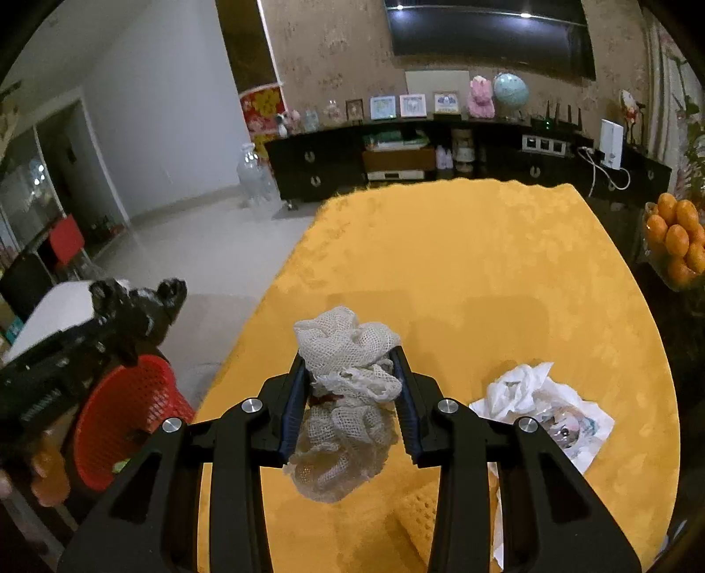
**I need the depth offset of point <131, 394> relative to point <336, 391>, please.
(a) 18.8 centimeters (b) 12.5 centimeters (c) 8.2 centimeters (d) 28.5 centimeters**
(a)

**How far is point <247, 326> from where the picture was taken?
(a) 106.0 centimeters (b) 30.7 centimeters (c) 46.4 centimeters (d) 70.1 centimeters**
(b)

**how far is it point <336, 391> to point <298, 479>
(a) 4.3 centimeters (b) 2.2 centimeters**
(a)

**dist point <373, 200> to point <339, 463>?
(a) 69.4 centimeters (b) 47.6 centimeters (c) 32.6 centimeters (d) 101.3 centimeters**
(b)

**How far is point <247, 326> located from point <140, 154>?
(a) 302.9 centimeters (b) 151.0 centimeters (c) 75.3 centimeters (d) 607.7 centimeters**
(a)

**Say whether point <140, 154> is located less than 100 centimeters from the camera that shot this.
(a) No (b) Yes**
(a)

